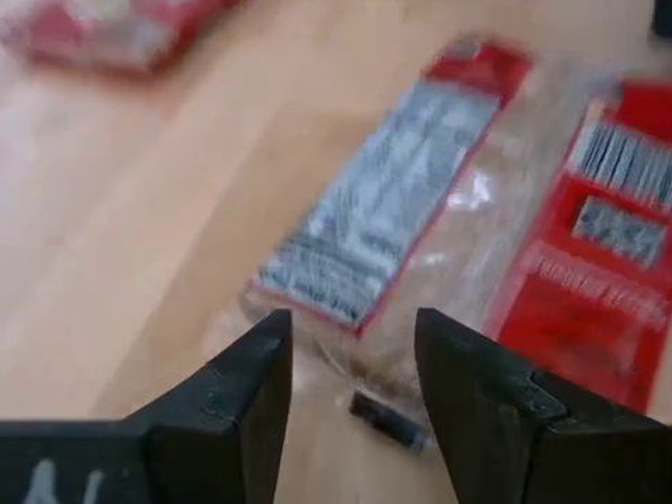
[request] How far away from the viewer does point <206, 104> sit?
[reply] 20.4 cm
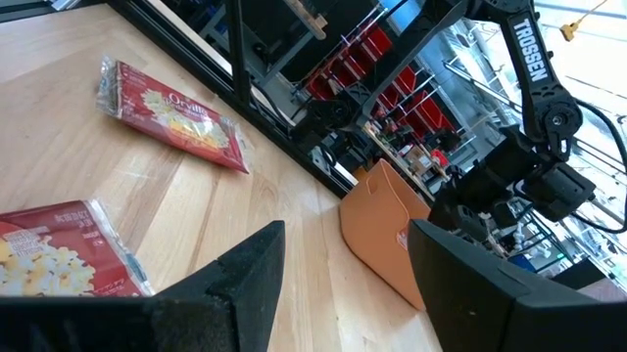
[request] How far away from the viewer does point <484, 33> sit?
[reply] 424.5 cm
